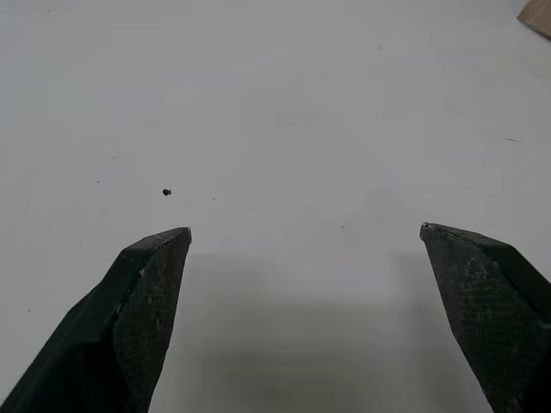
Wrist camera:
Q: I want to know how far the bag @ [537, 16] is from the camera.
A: about 8.8 inches
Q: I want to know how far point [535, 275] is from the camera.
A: about 2.6 inches
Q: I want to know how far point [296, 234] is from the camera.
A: about 5.1 inches
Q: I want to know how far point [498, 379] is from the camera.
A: about 2.6 inches
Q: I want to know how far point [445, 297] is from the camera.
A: about 3.5 inches
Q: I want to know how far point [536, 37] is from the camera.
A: about 9.2 inches
